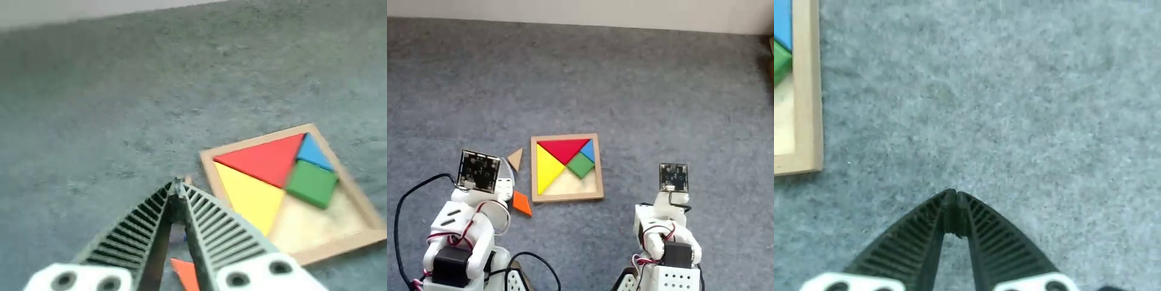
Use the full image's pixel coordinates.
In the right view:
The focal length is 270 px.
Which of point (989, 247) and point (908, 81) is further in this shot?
point (908, 81)

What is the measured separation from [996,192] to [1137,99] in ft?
0.286

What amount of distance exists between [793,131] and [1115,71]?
0.167m

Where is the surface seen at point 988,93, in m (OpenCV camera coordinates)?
(0.007, -0.027, 0.142)

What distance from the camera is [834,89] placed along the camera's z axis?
143 millimetres

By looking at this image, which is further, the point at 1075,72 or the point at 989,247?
the point at 1075,72

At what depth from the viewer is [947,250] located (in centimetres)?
13.1

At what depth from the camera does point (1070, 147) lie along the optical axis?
138 millimetres

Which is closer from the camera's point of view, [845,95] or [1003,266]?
[1003,266]

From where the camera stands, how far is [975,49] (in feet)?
0.476

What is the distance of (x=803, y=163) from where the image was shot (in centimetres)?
12.9

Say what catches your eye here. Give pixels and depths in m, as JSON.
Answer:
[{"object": "square wooden tray", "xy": [808, 91], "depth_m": 0.134}]

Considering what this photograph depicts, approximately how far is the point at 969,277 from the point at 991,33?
0.124 metres

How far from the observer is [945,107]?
0.141 meters

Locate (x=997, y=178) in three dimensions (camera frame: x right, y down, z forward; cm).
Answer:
(1.2, 1.6, 13.6)

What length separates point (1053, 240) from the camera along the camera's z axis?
5.19 inches

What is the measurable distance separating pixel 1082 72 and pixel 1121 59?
22 mm

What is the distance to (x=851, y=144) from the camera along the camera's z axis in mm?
138
